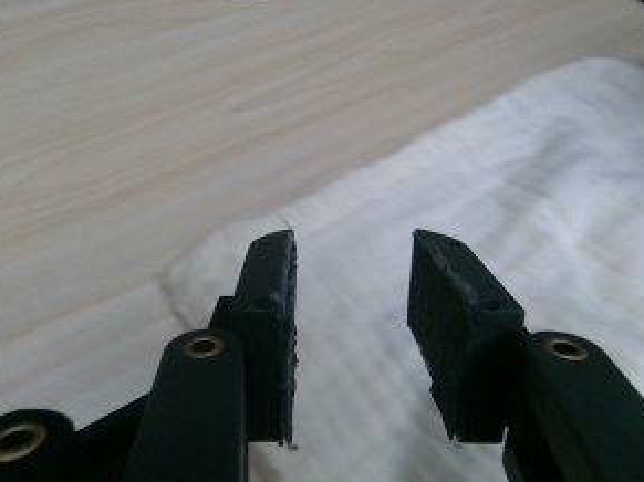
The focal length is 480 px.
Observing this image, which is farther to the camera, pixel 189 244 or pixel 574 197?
pixel 574 197

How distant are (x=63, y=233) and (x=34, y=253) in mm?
11

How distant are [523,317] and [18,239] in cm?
15.9

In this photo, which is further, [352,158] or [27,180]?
[352,158]

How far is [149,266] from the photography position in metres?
0.164

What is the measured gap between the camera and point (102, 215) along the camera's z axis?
17.1 centimetres

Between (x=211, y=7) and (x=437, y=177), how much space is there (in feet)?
0.476

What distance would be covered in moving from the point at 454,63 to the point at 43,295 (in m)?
0.226

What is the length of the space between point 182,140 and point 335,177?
65mm

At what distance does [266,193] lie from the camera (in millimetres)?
190

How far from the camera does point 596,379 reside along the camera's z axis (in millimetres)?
65

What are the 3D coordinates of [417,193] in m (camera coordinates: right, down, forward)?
(0.040, -0.020, 0.206)

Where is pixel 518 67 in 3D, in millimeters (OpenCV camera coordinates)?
(110, -98, 271)

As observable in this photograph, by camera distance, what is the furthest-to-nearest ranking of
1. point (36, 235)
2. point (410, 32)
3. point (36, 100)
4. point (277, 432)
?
point (410, 32) > point (36, 100) > point (36, 235) > point (277, 432)

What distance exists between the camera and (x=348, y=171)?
0.672 ft

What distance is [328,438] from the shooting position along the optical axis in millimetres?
147

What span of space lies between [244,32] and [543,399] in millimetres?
226

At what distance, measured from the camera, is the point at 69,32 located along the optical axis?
0.707ft

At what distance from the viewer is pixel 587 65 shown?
28.5 centimetres

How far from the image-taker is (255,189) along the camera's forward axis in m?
0.191

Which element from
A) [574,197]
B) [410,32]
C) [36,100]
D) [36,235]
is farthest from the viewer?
[410,32]

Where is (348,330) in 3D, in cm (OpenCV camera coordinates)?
(0.9, 3.1, 16.7)

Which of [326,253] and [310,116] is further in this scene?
[310,116]
